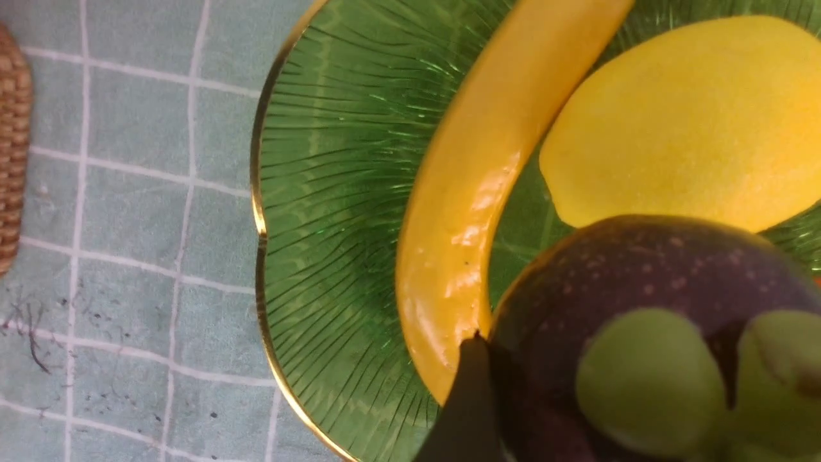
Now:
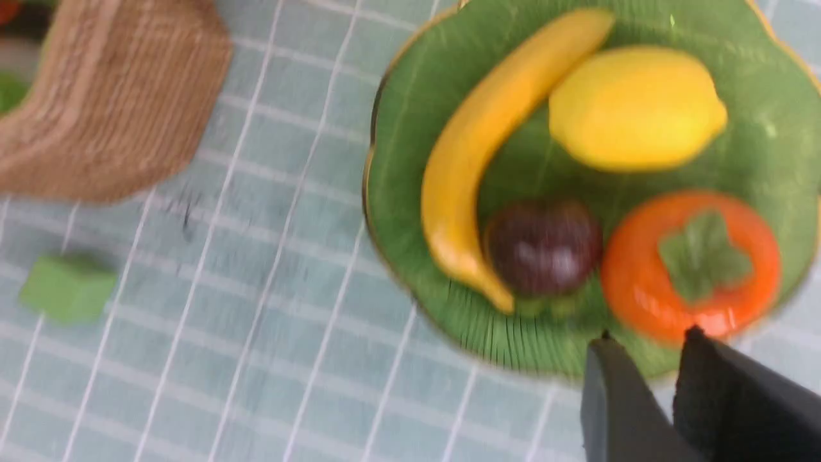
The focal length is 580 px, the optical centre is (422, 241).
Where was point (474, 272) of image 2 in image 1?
hidden
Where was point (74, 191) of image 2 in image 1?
out of view
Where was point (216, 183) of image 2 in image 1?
[59, 285]
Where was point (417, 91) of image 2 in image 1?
[323, 126]
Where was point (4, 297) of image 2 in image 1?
out of view
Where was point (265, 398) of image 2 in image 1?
out of view
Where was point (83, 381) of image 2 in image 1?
out of view
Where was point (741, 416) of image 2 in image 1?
on the gripper
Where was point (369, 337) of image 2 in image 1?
out of view
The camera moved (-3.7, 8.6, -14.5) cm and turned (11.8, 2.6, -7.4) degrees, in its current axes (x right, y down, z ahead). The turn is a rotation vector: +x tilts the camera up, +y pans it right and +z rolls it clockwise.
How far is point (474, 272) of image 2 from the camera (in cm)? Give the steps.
In image 1: hidden, so can't triangulate
Depth ≈ 30.9 cm
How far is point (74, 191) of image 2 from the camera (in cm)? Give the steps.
In image 1: out of view, so can't triangulate
Depth ≈ 32.1 cm
